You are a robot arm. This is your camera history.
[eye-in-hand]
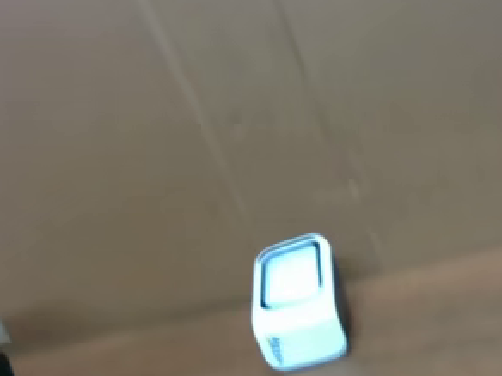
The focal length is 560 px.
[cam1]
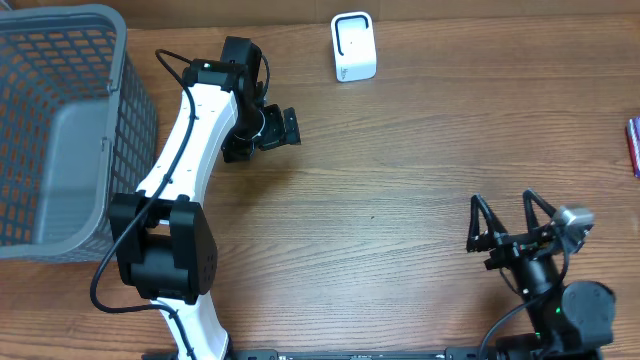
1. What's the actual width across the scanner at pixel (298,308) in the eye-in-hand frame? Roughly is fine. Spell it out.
ten centimetres
